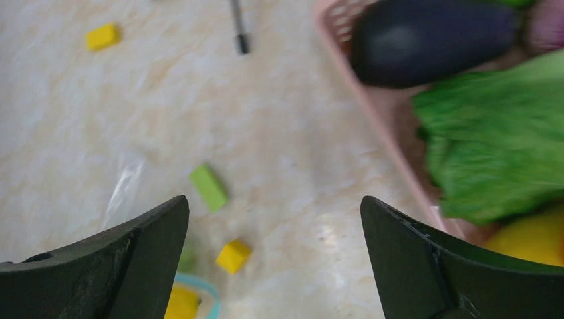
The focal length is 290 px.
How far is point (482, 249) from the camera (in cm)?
8.1
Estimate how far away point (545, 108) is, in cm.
16.8
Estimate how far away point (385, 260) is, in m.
0.114
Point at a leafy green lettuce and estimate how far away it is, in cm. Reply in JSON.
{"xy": [499, 139], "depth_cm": 17.4}
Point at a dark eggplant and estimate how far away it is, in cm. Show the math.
Pixel: (433, 40)
Opposite edges: (352, 44), (511, 44)
Size in pixels = 511 - 352 = 159 px
True size ≈ 12.3 cm
Depth = focal length * true size / size in pixels = 290 * 12.3 / 159 = 22.4 cm
